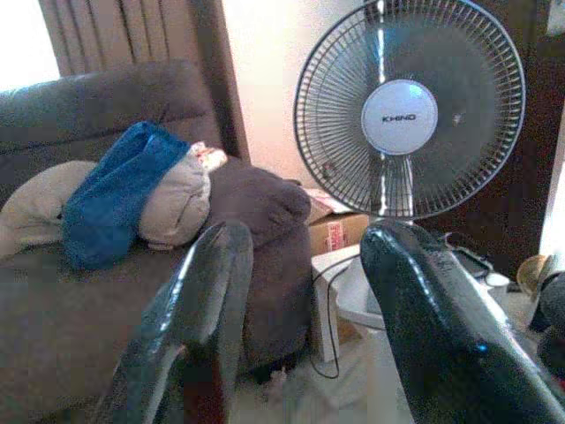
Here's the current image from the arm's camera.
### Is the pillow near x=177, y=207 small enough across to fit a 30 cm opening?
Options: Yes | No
Yes

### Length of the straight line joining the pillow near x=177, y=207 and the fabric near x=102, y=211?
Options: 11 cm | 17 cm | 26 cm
17 cm

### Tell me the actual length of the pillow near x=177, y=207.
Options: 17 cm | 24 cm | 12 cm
24 cm

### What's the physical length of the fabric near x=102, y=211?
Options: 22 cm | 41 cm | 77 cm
41 cm

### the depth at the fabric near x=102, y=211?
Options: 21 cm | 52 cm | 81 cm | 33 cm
81 cm

